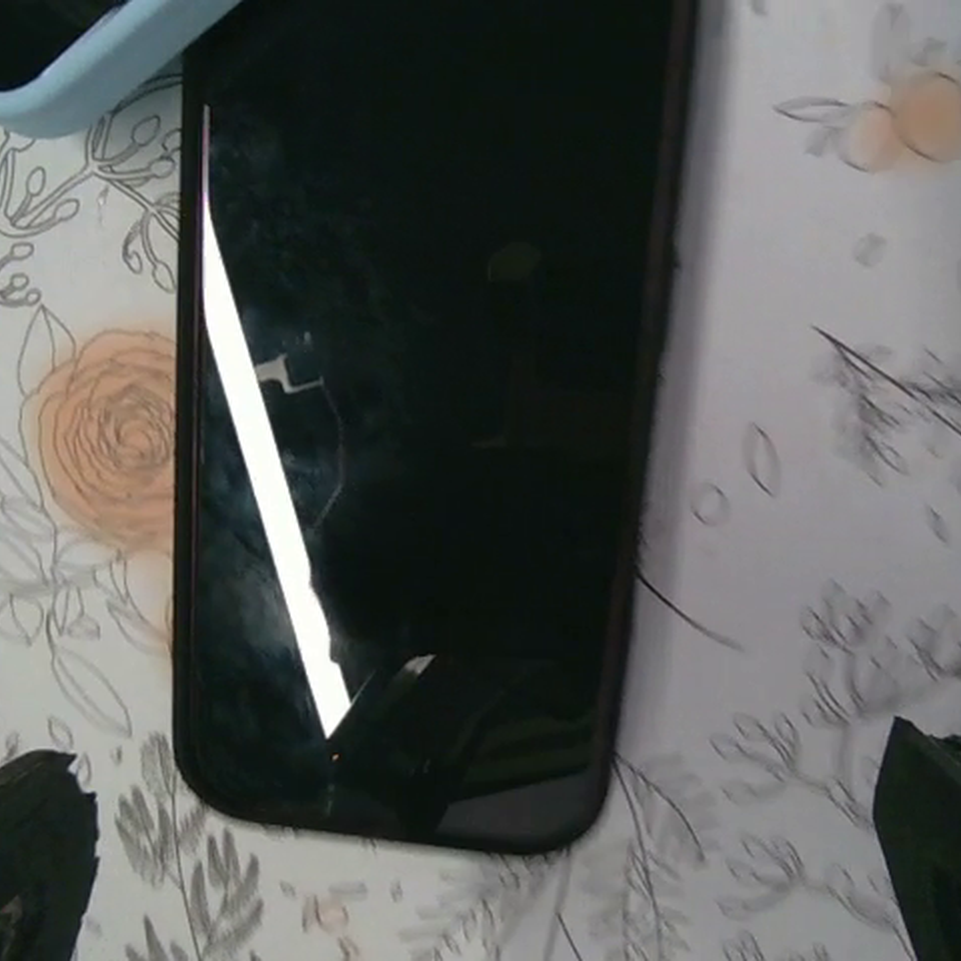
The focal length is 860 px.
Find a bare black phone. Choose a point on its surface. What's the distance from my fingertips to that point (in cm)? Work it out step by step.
Where the fingertips would meet: at (503, 794), depth: about 9.5 cm
Bare black phone: at (413, 403), depth: about 13.9 cm
Forward = object depth - fingertip depth = 13.9 - 9.5 = 4.4 cm
Right of the fingertips: about -1.4 cm
Down from the fingertips: about -4.8 cm
Straight-line distance = sqrt(forward^2 + right^2 + down^2) = sqrt(4.4^2 + (-1.4)^2 + (-4.8)^2) = 6.7 cm
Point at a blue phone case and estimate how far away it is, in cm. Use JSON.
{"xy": [65, 61], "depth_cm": 11.6}
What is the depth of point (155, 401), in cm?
15.0
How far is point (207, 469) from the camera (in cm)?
14.3
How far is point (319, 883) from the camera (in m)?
0.166
